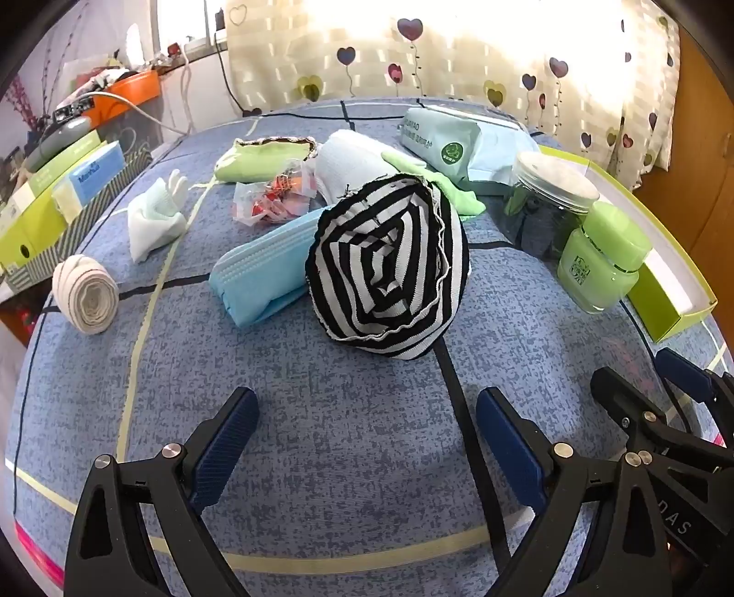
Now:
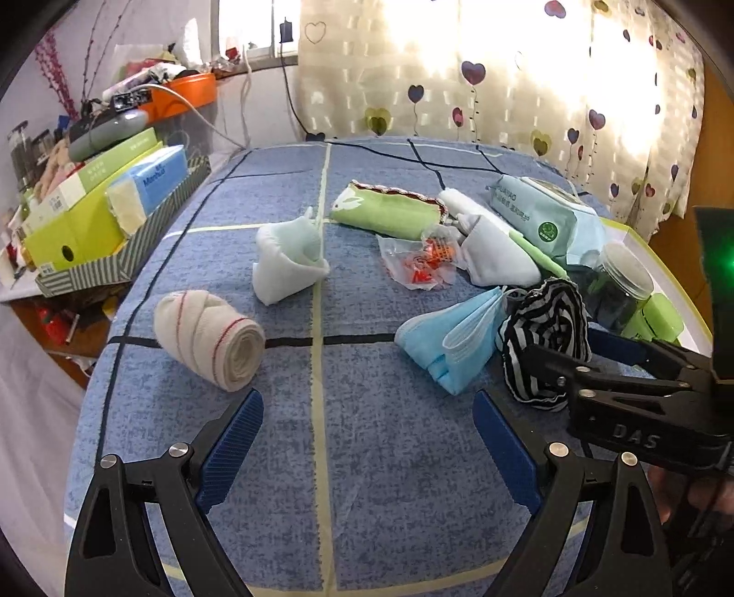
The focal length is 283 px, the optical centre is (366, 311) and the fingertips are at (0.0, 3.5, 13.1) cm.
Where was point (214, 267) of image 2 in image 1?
[115, 240]
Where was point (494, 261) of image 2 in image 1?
[343, 179]
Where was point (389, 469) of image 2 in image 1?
[174, 408]
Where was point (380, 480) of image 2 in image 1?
[166, 418]
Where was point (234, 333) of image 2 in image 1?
[80, 281]
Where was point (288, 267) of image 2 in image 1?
[140, 224]
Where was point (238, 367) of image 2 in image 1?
[91, 313]
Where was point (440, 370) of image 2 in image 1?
[227, 299]
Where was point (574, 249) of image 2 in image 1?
[479, 162]
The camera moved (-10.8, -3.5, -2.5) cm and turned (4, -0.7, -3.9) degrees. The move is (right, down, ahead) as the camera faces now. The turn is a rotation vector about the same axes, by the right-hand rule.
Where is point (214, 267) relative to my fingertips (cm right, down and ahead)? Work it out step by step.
Same point in image 1: (115, 240)
Lens distortion: too large to triangulate
Depth ≈ 22.7 cm
Right of the camera ≈ -13.7 cm
Down from the camera ≈ -4.1 cm
From the fingertips = (right, down, depth) - fingertips = (-13.7, -4.1, 22.7) - (0.0, 3.5, 13.1) = (-13.7, -7.6, 9.6) cm
Between the fingers? no
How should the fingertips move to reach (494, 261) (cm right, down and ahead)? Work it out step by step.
Same point in image 1: (343, 179)
Lens distortion: too large to triangulate
Depth ≈ 20.3 cm
Right of the camera ≈ 10.1 cm
Down from the camera ≈ -4.0 cm
From the fingertips = (right, down, depth) - fingertips = (10.1, -4.0, 20.3) - (0.0, 3.5, 13.1) = (10.1, -7.5, 7.2) cm
Between the fingers? no
